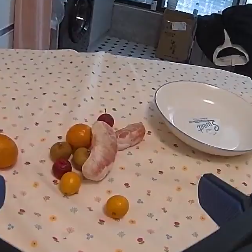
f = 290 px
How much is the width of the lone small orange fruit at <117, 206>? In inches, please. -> 1.1 inches
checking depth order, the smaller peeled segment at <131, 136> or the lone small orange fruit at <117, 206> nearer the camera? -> The lone small orange fruit
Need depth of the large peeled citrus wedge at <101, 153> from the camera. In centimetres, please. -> 36.3 centimetres
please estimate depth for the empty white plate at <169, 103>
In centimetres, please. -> 50.7 centimetres
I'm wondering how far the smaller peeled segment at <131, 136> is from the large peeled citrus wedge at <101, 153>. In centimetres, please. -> 6.8 centimetres
